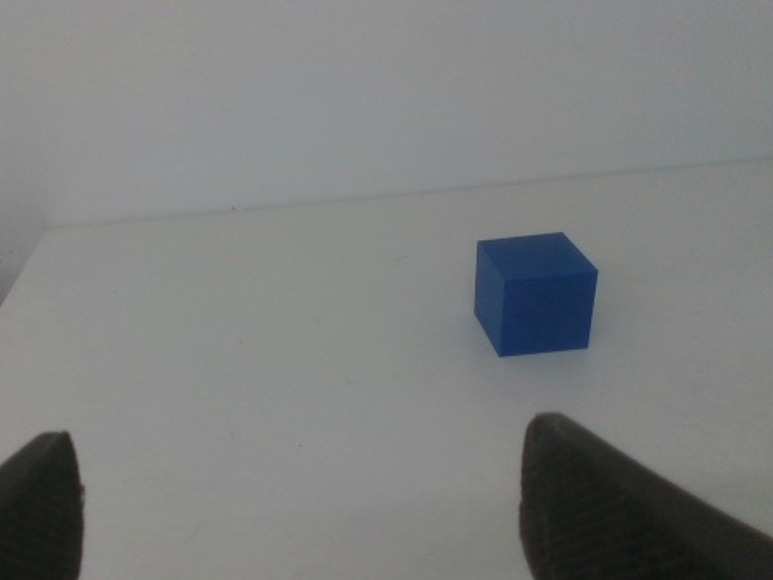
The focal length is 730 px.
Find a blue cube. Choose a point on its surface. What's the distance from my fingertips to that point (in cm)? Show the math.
Where the fingertips would meet: pixel (314, 469), depth ≈ 11.9 cm
Blue cube: pixel (535, 273), depth ≈ 38.1 cm
Forward = object depth - fingertip depth = 38.1 - 11.9 = 26.2 cm
Right of the fingertips ≈ 12.4 cm
Down from the fingertips ≈ -4.0 cm
Straight-line distance = √(forward² + right² + down²) = √(26.2² + 12.4² + (-4.0)²) = 29.3 cm
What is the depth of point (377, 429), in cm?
36.3
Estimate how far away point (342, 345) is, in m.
0.432
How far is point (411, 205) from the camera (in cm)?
60.3
